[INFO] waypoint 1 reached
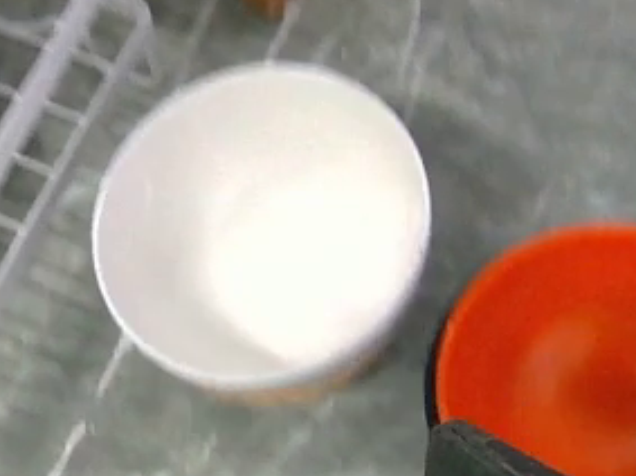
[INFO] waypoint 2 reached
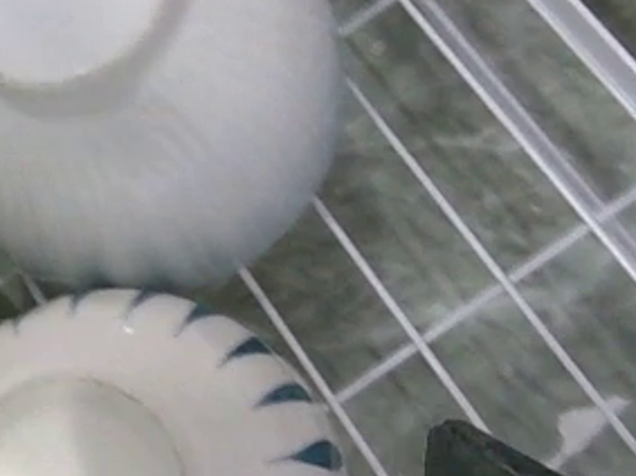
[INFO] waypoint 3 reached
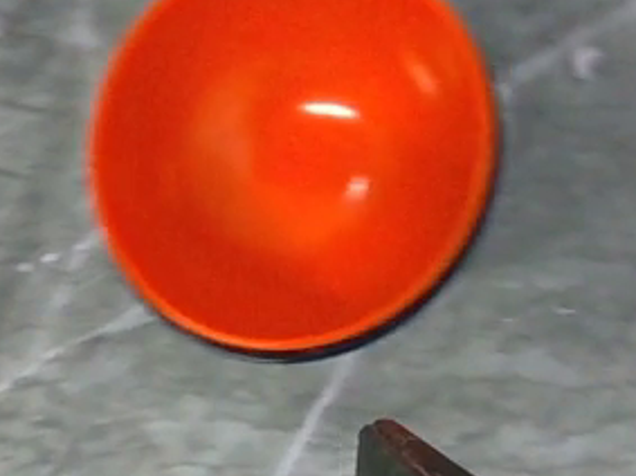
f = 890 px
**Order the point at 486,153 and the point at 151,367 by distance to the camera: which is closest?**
The point at 486,153.

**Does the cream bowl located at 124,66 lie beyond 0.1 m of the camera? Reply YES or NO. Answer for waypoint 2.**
YES.

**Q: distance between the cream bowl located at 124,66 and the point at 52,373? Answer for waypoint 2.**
0.068 m.

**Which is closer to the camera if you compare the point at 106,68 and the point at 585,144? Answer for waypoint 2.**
The point at 106,68.

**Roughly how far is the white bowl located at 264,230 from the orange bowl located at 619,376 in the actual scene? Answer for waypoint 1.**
0.141 m.

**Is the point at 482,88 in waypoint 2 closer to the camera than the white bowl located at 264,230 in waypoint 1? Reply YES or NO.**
YES.

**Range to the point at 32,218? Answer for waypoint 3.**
0.332 m.

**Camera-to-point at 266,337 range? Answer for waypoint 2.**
0.280 m.

